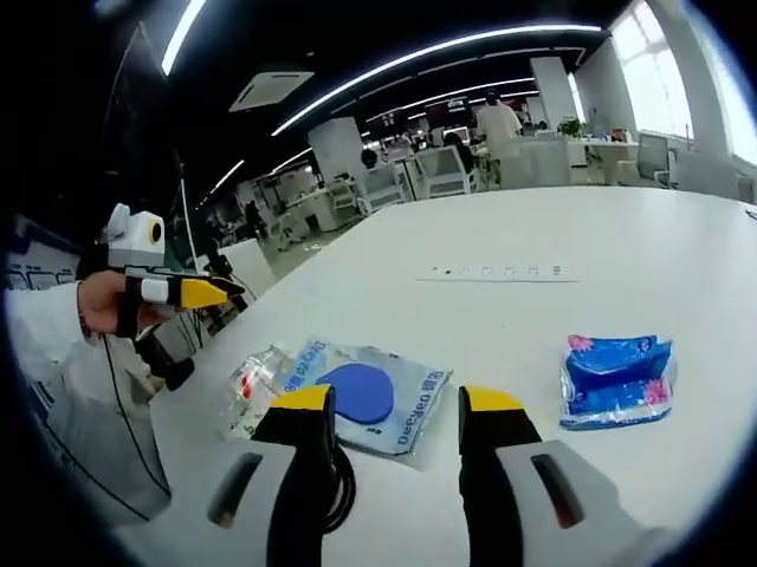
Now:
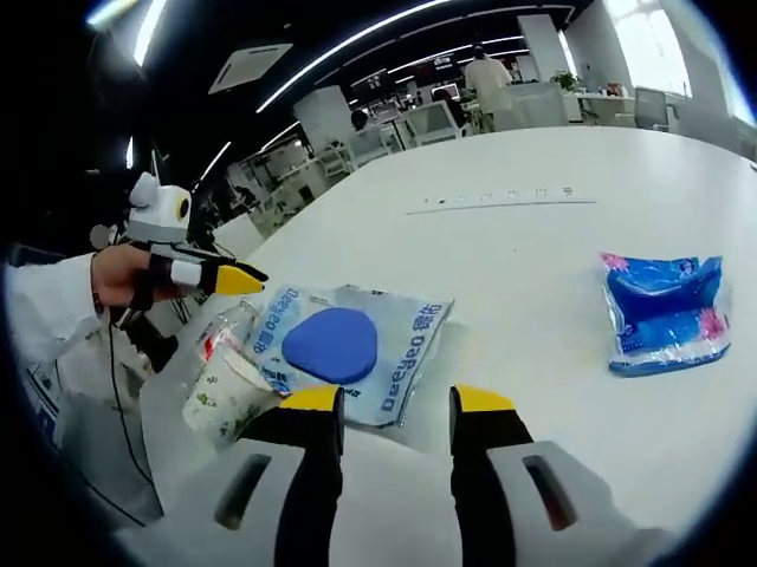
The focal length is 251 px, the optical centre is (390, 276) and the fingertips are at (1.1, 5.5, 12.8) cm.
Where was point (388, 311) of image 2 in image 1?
[402, 372]
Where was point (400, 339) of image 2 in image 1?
[411, 395]
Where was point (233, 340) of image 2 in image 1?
[265, 380]
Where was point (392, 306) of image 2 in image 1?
[405, 369]
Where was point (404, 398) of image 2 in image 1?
[415, 436]
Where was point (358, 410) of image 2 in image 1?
[379, 442]
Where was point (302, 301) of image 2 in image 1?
[328, 354]
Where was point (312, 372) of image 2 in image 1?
[340, 413]
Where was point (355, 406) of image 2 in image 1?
[377, 440]
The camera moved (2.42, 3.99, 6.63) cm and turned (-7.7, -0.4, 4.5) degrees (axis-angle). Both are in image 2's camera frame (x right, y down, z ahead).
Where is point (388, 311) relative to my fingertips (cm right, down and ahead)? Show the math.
Match in image 1: (402, 372)
Lens distortion: too large to triangulate
Estimated depth: about 21.6 cm
Right of the camera = (x - centre x) * depth / focal length = (388 - 390) * 21.6 / 251 = -0.2 cm
Down from the camera = (y - centre y) * depth / focal length = (311 - 276) * 21.6 / 251 = 3.0 cm
Offset = (right, down, depth) - fingertips = (-0.2, 3.0, 21.6) - (1.1, 5.5, 12.8) = (-1.3, -2.5, 8.8) cm
Between the fingers? no
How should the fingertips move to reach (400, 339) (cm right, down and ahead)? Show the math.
Match in image 1: (411, 395)
Lens distortion: too large to triangulate
Estimated depth: about 18.0 cm
Right of the camera: about 0.7 cm
Down from the camera: about 4.7 cm
Offset = (right, down, depth) - fingertips = (0.7, 4.7, 18.0) - (1.1, 5.5, 12.8) = (-0.4, -0.8, 5.2) cm
Between the fingers? no
